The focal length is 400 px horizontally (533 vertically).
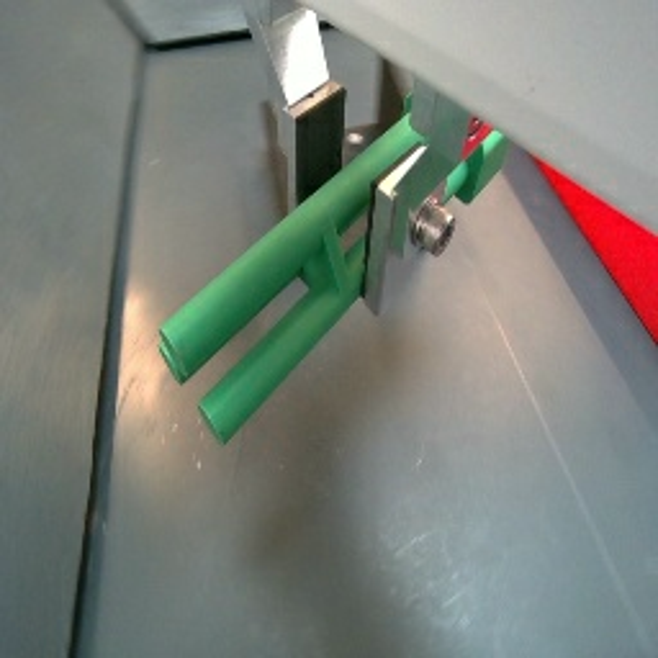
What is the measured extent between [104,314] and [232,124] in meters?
0.19

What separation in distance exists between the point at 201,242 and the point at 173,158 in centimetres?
9.2

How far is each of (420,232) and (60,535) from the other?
0.19m

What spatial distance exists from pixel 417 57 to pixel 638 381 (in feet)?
0.82

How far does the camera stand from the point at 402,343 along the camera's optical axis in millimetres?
257

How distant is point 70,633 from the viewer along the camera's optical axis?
0.571 ft

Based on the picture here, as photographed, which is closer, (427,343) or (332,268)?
(332,268)

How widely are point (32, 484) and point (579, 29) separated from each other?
0.23 m

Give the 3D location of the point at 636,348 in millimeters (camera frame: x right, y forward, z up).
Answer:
(200, 253, -8)

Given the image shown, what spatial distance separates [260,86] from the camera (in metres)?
0.41

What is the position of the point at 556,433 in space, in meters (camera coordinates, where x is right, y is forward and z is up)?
(0.133, 0.226, -0.043)

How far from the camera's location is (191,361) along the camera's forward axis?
106mm

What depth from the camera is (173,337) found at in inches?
4.04

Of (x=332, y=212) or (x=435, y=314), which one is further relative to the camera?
(x=435, y=314)

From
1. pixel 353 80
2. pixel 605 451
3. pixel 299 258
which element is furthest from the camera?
pixel 353 80

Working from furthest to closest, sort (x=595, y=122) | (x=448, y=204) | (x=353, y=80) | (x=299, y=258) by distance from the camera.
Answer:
(x=353, y=80), (x=448, y=204), (x=299, y=258), (x=595, y=122)

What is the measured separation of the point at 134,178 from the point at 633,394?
15.03 inches

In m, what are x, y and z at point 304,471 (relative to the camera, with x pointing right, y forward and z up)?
(-0.009, 0.218, -0.057)

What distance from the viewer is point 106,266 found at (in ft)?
0.90

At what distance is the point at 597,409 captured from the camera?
0.763 feet

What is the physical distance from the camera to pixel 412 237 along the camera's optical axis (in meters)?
0.12

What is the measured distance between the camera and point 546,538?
19.9 centimetres
